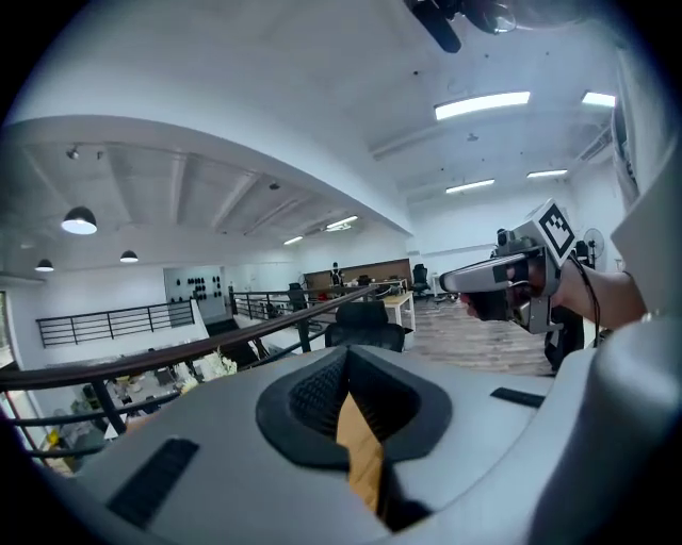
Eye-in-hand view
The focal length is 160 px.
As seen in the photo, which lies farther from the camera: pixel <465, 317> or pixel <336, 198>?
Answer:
Pixel <465, 317> is more distant.
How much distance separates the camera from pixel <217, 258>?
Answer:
About 5.15 metres from the camera.
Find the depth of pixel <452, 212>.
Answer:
4.41 metres, roughly.
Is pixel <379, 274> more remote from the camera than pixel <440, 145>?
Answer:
Yes.
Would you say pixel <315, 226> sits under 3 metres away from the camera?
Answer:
No.
